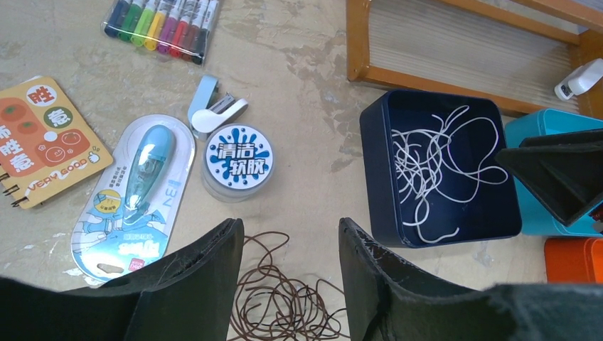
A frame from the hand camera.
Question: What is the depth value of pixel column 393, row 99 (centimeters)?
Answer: approximately 38.6 centimetres

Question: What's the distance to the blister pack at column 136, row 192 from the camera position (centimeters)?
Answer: approximately 28.5 centimetres

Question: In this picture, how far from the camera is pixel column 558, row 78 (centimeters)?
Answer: approximately 56.1 centimetres

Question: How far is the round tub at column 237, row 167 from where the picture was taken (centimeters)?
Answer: approximately 26.8 centimetres

